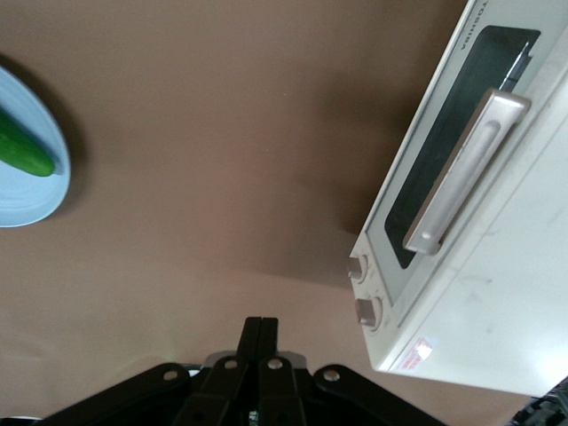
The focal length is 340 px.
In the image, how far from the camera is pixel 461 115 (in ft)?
0.988

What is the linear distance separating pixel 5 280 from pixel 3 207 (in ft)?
0.505

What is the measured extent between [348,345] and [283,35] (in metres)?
0.535

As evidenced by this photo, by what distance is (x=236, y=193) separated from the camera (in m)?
0.465

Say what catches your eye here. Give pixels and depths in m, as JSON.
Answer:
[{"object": "cucumber", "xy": [22, 149], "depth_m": 0.388}, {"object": "plate", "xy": [27, 191], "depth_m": 0.443}, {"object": "oven door", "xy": [424, 169], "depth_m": 0.344}]

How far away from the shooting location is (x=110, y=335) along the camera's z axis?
1.990ft

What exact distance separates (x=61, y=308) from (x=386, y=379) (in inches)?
24.75

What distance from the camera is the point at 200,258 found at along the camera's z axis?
522 millimetres

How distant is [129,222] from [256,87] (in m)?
0.262

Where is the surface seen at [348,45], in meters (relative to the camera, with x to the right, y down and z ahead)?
(0.066, -0.184, 0.373)

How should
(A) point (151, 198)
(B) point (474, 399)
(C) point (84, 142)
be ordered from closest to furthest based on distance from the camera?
(C) point (84, 142) < (A) point (151, 198) < (B) point (474, 399)

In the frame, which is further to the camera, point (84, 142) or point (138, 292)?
point (138, 292)

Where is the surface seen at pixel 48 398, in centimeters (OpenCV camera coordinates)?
(-49.3, 38.2, 69.7)

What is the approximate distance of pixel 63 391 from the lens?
687 mm

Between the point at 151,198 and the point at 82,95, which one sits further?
the point at 151,198

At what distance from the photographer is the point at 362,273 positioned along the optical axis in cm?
42.5

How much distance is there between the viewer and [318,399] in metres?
0.100

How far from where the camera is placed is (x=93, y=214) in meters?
0.474
